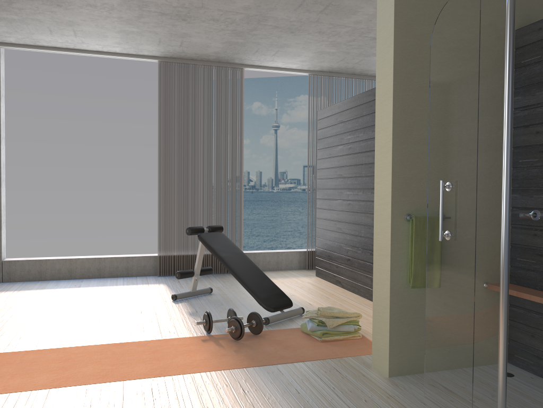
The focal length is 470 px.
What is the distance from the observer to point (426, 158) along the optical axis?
284cm

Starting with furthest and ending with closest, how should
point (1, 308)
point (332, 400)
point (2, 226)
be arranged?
point (2, 226)
point (1, 308)
point (332, 400)

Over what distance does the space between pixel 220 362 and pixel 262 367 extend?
0.95 feet

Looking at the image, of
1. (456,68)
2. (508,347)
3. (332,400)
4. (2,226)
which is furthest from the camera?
(2,226)

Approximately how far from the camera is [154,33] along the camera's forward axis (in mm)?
5008

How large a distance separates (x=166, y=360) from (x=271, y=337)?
2.77 ft

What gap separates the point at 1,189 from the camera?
552 cm

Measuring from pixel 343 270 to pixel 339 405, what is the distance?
2.98 m

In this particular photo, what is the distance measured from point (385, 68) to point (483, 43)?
0.79 metres

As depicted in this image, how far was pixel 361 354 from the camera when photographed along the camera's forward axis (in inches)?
126

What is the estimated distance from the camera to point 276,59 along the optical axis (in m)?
5.94

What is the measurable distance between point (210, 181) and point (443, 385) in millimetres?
4319

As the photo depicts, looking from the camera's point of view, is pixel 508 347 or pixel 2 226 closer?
pixel 508 347

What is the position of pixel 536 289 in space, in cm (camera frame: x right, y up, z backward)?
(115, -37, -204)

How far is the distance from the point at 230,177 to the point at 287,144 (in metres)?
29.9

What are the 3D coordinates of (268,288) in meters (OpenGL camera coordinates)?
(-0.03, -0.75, -4.21)

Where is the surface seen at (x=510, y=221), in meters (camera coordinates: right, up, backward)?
(1.01, -0.07, -1.99)

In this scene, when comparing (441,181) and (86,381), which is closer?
(441,181)

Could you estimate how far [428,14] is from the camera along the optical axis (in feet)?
9.24

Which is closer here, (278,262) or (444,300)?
(444,300)

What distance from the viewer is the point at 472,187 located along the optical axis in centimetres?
217

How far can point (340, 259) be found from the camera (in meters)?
5.44

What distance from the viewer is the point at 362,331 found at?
147 inches
